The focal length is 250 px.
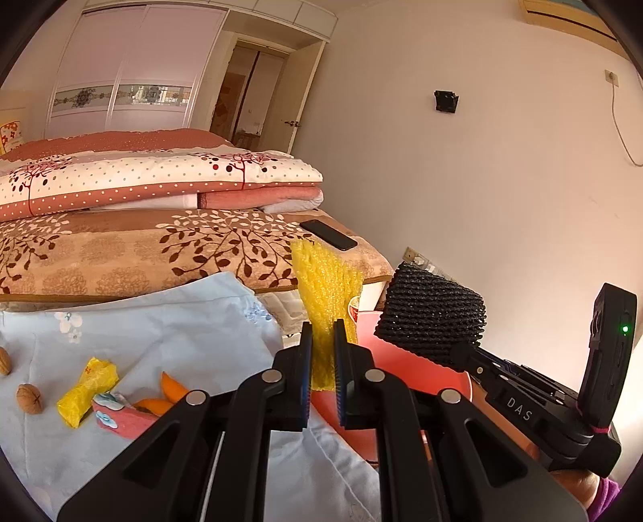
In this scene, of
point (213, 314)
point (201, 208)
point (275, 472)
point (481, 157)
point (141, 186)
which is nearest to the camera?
point (275, 472)

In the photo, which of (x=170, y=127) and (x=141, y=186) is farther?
(x=170, y=127)

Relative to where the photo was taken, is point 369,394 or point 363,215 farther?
point 363,215

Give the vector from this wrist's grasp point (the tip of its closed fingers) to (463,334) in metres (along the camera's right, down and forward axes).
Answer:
(0.124, 0.026, 0.055)

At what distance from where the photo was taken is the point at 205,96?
6.928ft

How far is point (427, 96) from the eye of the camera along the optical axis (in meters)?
1.19

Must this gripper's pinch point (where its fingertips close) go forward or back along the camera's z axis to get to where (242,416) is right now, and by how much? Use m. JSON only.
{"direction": "back", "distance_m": 0.075}

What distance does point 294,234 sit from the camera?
59.2 centimetres

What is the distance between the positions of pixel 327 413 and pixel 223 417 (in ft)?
0.72

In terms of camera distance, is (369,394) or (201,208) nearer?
(369,394)

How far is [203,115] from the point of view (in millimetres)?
2226

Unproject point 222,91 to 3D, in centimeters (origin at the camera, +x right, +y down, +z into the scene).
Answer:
(-134.6, -233.7, 253.4)

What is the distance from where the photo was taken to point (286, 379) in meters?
0.08

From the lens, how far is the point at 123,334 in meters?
0.22

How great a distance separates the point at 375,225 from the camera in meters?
1.65

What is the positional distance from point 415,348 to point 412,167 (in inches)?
56.49

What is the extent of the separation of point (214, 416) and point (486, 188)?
137.3cm

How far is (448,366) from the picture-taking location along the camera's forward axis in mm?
184

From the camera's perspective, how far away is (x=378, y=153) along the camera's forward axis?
157.8cm

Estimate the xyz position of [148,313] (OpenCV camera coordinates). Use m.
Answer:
(-0.227, 0.064, 0.261)

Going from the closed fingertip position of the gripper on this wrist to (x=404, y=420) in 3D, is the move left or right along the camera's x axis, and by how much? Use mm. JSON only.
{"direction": "right", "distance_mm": 22}

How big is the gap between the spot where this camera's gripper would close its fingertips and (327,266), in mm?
34

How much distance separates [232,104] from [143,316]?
349.8 centimetres

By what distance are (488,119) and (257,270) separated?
1369mm

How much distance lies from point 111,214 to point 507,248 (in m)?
1.50

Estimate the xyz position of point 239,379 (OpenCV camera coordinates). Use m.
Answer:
(-0.093, 0.128, 0.245)

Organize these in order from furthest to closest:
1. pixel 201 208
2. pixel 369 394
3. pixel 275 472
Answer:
pixel 201 208 > pixel 275 472 > pixel 369 394
